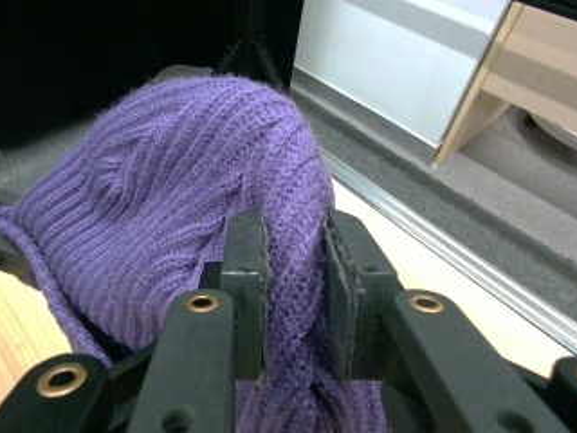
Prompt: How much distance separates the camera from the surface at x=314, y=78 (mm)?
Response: Approximately 1683 millimeters.

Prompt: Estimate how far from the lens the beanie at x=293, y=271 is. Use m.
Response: Depth: 0.095 meters.

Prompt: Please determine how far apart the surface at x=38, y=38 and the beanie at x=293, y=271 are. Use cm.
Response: Somewhere around 149.8 centimeters.

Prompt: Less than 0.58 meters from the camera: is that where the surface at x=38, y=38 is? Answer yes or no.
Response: No

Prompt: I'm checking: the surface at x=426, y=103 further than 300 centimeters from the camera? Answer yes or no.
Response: No

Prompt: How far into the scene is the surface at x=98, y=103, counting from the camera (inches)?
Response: About 59.8 inches.

